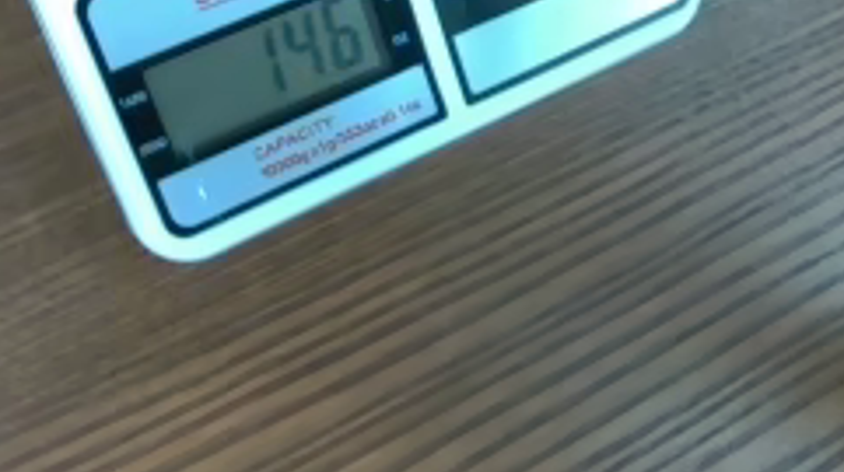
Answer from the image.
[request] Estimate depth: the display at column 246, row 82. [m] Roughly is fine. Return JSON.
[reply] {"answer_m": 0.24}
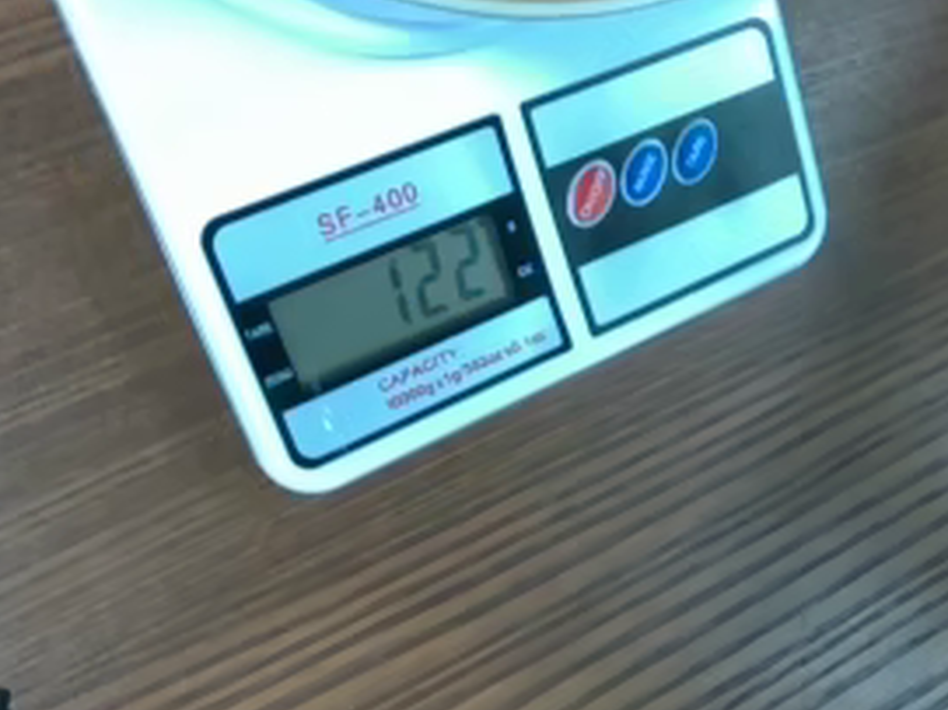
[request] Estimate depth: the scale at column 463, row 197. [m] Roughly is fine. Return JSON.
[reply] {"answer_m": 0.24}
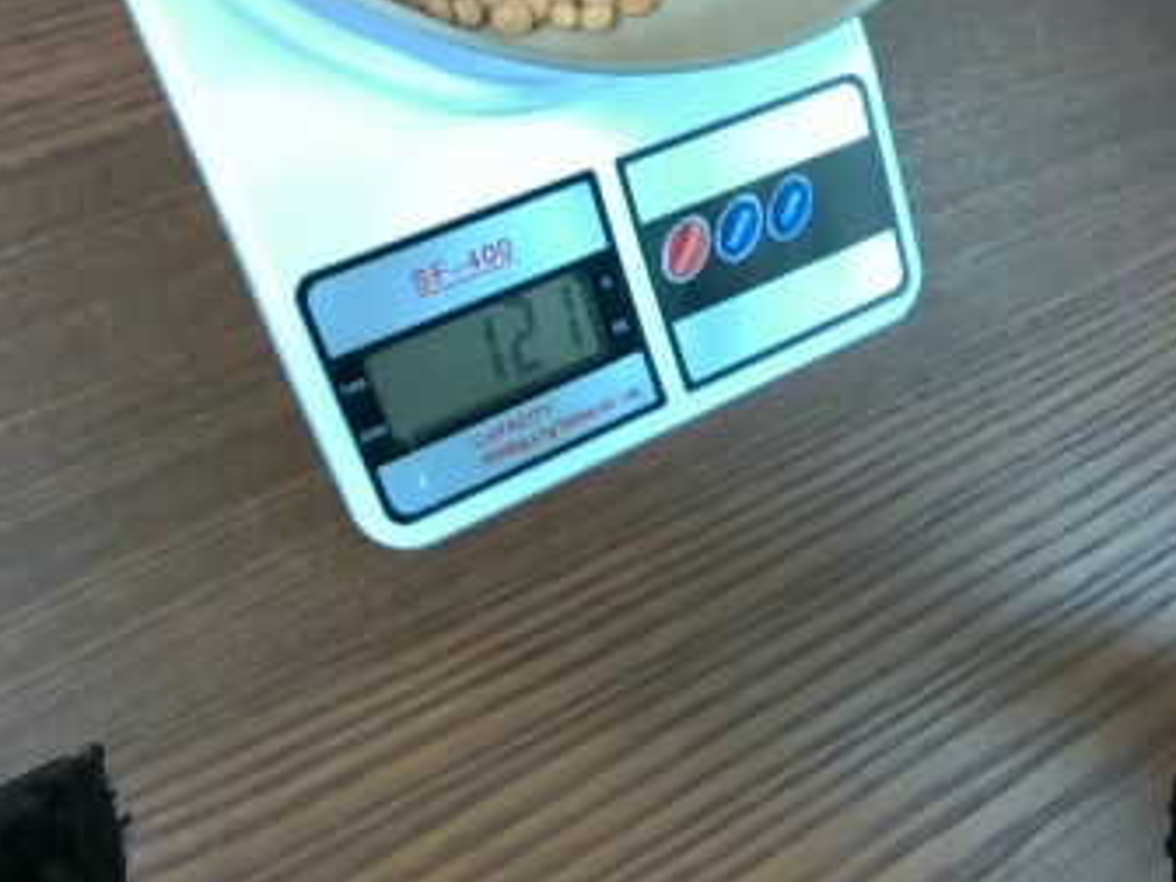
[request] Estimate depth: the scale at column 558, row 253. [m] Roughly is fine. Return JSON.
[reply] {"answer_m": 0.24}
